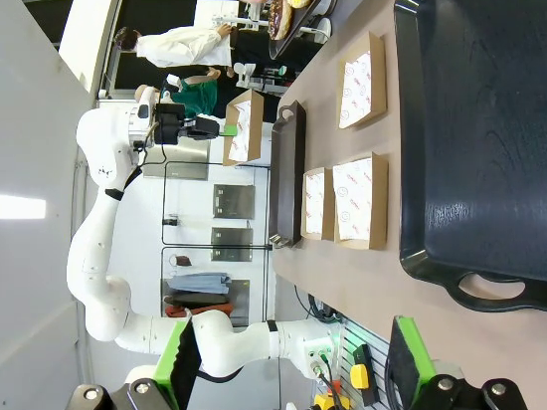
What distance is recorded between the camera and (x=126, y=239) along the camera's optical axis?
12.986 ft

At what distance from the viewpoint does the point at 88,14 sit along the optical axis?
3.46 m

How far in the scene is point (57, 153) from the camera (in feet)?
9.98

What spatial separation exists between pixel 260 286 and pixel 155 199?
1.62m

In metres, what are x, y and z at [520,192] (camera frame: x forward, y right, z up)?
(0.271, 0.221, 0.014)

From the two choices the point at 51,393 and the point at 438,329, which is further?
the point at 51,393

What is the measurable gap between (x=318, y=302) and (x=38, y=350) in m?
2.90

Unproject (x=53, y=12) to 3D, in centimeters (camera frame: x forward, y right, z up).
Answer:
(329.5, -261.5, 231.7)

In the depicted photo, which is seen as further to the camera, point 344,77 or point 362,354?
point 362,354

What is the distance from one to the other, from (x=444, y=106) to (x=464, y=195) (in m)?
0.11

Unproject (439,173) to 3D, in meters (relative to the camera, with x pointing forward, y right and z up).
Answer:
(0.390, 0.192, 0.038)

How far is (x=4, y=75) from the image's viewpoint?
1882mm

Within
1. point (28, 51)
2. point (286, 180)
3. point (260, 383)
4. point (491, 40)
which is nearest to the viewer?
point (491, 40)

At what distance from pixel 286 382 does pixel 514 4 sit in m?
4.24

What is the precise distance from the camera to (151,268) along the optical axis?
400.6 centimetres

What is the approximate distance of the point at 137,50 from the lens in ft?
7.41

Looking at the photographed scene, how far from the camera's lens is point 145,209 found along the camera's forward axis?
13.186 feet

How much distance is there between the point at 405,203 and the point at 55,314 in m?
3.66

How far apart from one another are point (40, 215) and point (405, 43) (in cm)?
322.9

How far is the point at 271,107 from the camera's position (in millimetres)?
3060

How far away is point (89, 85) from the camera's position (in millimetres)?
3566

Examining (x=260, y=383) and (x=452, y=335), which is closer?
(x=452, y=335)

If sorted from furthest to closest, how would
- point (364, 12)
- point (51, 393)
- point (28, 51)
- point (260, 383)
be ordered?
point (260, 383) > point (51, 393) > point (28, 51) > point (364, 12)
